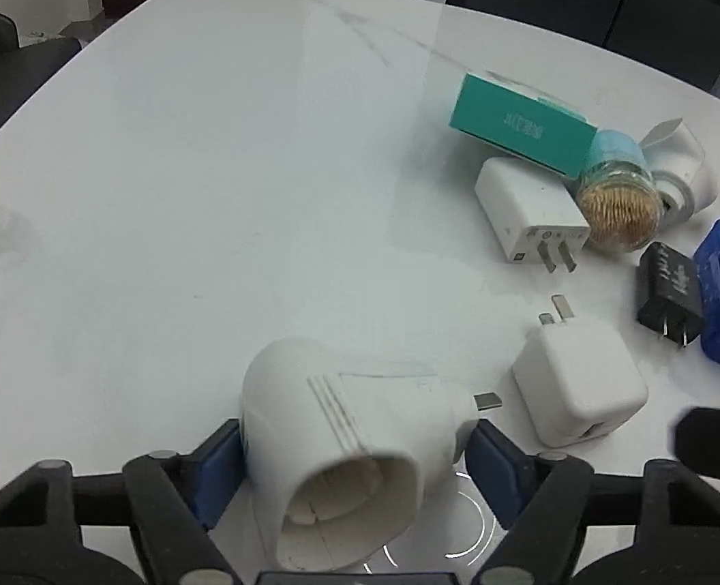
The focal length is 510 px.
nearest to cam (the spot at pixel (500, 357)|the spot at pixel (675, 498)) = spot at pixel (675, 498)
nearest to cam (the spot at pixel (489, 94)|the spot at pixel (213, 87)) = spot at pixel (489, 94)
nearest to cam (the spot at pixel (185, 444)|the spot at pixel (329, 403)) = spot at pixel (329, 403)
